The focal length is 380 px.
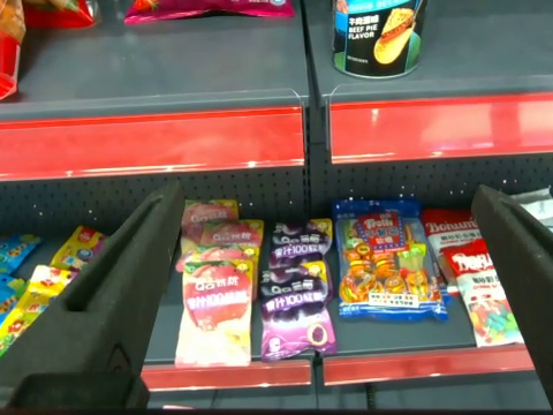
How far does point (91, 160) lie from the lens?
0.889 ft

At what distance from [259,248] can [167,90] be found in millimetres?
427

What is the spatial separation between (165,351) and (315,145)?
17.42 inches

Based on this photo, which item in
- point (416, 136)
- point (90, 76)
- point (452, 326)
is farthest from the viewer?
point (452, 326)

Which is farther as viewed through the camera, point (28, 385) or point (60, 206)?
point (60, 206)

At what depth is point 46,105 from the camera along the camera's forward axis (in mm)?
271

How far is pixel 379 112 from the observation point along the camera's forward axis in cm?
24.5

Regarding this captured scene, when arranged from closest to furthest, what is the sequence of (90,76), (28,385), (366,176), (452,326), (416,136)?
(28,385)
(416,136)
(90,76)
(452,326)
(366,176)

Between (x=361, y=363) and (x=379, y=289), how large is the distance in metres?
0.11

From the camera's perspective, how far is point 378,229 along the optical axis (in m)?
0.64

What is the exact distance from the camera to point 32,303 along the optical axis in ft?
2.21

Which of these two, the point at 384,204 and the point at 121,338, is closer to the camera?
the point at 121,338

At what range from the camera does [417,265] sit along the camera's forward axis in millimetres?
590

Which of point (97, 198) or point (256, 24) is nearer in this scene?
point (256, 24)

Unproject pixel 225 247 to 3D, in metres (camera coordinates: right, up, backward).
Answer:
(-0.088, -0.071, -0.678)

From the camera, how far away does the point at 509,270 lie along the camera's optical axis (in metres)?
0.10

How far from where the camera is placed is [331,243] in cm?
66.7

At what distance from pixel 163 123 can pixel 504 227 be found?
216mm

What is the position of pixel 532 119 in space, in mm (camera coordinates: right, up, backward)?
(171, 59, -241)

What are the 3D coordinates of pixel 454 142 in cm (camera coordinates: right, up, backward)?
(12.1, 4.4, -24.8)

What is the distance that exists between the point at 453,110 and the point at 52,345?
0.25 m

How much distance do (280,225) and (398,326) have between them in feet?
0.89

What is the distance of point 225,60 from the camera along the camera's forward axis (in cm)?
30.7
